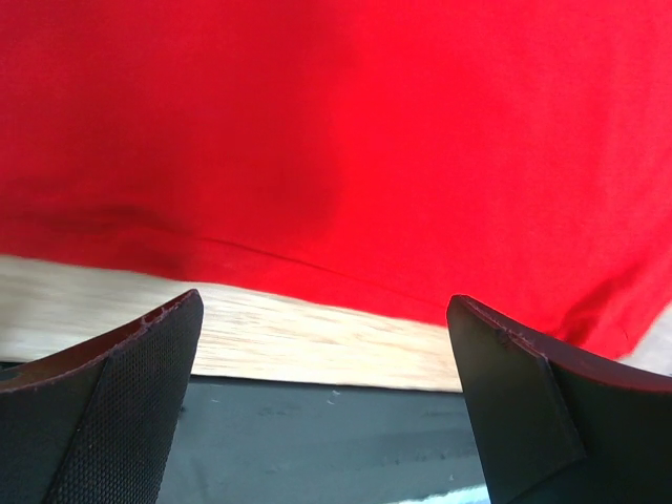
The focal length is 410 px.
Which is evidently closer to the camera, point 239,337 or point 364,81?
point 364,81

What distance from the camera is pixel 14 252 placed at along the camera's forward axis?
0.128 meters

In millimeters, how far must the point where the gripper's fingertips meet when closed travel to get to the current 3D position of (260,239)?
41

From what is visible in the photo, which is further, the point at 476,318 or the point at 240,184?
the point at 240,184

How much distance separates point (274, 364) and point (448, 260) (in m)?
0.110

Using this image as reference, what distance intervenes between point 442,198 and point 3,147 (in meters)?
0.174

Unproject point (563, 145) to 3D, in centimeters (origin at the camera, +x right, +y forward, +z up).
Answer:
(13.0, 23.5, 6.3)

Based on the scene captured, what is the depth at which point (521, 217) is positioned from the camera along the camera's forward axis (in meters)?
0.247

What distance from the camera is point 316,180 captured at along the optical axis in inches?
6.64

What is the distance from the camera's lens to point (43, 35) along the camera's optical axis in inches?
4.29

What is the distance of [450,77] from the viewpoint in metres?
0.177

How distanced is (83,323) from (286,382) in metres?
0.101

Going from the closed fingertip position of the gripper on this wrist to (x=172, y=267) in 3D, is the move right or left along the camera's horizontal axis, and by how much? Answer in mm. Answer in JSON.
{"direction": "left", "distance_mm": 59}

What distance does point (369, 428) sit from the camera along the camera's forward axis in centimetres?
26.5

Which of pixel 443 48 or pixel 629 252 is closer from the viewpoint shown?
pixel 443 48

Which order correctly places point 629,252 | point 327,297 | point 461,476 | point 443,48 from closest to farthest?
point 443,48, point 327,297, point 629,252, point 461,476

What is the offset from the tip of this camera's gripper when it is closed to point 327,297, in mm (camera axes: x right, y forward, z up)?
(-1, 51, -3)

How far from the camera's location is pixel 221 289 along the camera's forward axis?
17.0 cm

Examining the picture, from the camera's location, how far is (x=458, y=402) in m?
0.310

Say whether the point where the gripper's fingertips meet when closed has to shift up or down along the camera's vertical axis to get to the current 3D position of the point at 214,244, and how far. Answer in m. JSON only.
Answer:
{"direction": "up", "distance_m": 0.022}

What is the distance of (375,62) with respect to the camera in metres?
0.158

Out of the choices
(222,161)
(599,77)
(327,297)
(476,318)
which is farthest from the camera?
(599,77)

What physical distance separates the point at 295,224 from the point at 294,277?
2.7 cm

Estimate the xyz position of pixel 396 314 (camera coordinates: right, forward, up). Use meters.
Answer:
(0.033, 0.231, -0.034)

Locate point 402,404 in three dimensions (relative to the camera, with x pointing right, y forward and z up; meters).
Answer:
(0.044, 0.274, -0.100)

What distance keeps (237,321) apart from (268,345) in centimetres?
2.3
